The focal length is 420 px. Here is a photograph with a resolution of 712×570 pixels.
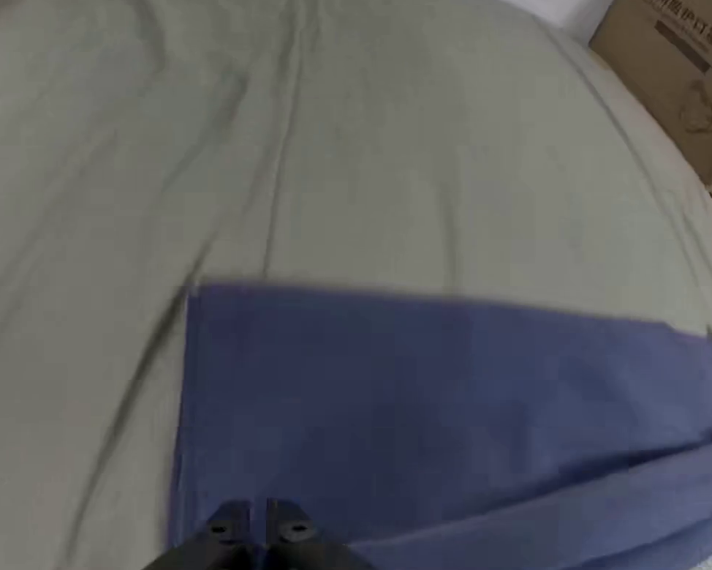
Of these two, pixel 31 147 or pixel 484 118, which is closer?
pixel 31 147

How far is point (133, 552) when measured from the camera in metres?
0.115

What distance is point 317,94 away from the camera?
307 millimetres

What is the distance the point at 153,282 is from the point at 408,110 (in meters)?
0.258

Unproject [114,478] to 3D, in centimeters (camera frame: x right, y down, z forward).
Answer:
(-8.9, 7.4, 12.7)

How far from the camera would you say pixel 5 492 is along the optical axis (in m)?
0.104

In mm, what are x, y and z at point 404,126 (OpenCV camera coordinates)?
(42, -125, 319)

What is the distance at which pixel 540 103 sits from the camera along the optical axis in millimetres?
472

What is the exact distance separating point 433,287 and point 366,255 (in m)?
0.042

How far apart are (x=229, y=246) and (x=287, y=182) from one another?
6.1 cm

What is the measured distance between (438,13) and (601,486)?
25.47 inches

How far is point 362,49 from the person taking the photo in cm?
38.6

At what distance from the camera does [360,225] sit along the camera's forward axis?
0.788 ft

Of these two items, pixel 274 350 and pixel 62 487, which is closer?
pixel 62 487

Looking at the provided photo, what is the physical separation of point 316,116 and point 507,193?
0.510 ft

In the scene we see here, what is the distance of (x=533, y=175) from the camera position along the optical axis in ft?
1.146

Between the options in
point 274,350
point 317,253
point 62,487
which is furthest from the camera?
point 317,253

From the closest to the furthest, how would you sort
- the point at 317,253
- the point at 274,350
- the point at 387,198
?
1. the point at 274,350
2. the point at 317,253
3. the point at 387,198

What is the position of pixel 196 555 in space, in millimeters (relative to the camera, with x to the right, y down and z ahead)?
(-31, 56, 69)

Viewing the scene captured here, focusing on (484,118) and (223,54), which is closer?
(223,54)

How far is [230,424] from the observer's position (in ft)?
0.521

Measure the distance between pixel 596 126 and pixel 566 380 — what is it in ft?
1.495

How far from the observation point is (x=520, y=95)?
1.511ft
